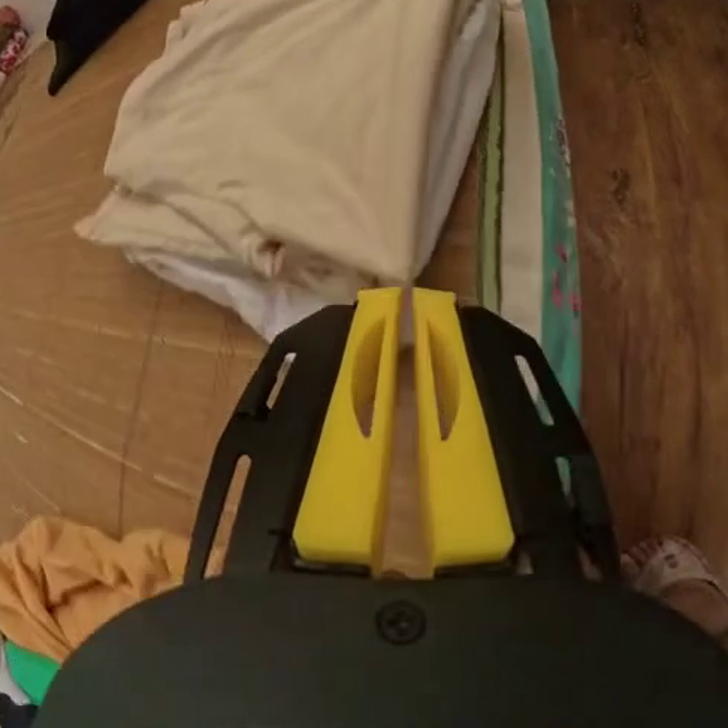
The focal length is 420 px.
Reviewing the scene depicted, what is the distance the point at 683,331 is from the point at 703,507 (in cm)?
30.4

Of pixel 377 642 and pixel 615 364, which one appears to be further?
pixel 615 364

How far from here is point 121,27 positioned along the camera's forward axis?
500 mm

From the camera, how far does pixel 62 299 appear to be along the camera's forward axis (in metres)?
0.42

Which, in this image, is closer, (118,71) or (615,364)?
(118,71)

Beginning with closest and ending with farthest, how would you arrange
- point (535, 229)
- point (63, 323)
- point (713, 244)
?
point (535, 229)
point (63, 323)
point (713, 244)

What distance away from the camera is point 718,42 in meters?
0.57

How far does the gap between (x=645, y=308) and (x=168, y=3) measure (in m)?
0.94

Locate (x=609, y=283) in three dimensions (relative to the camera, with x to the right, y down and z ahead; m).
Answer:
(0.439, -0.135, 0.664)

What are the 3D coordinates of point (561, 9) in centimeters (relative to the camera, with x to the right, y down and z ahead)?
(48.9, -89.1, 74.1)

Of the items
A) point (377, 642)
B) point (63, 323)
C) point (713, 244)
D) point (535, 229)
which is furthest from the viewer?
point (713, 244)

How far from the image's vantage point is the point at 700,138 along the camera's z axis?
23.72 inches

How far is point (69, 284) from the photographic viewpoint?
0.42m

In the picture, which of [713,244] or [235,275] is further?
[713,244]

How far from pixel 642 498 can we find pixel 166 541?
0.67 metres

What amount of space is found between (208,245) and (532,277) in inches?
7.83

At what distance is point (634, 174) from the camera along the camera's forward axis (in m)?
0.66

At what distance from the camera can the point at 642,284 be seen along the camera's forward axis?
63.6cm

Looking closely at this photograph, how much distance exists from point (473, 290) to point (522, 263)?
0.03 m

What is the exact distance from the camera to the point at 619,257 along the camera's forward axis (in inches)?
25.97

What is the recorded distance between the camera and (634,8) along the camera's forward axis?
2.171 ft

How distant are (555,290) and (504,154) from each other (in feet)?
0.29

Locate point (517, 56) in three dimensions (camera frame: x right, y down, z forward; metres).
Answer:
(0.100, -0.205, 0.220)
